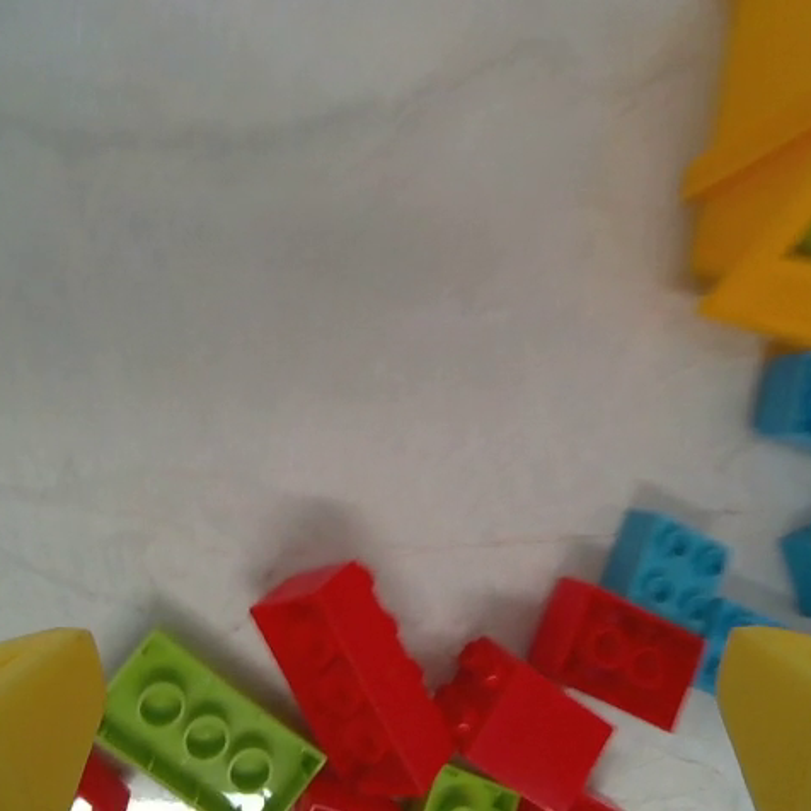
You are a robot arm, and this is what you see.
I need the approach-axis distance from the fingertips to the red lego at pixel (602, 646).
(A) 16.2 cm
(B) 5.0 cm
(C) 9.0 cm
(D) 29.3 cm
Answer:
C
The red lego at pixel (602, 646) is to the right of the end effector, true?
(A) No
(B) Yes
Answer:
B
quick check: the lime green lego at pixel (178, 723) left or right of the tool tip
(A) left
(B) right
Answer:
A
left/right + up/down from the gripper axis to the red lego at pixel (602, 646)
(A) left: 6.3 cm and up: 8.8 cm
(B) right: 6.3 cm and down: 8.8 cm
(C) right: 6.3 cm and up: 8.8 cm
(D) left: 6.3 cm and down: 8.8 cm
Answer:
B
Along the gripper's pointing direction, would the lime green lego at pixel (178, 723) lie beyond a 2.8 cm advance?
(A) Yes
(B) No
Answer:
A
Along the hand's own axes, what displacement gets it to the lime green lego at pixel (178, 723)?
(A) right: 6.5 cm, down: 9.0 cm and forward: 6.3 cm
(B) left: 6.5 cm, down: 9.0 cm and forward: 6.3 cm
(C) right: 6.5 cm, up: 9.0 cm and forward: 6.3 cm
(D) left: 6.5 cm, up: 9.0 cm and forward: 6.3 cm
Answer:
B
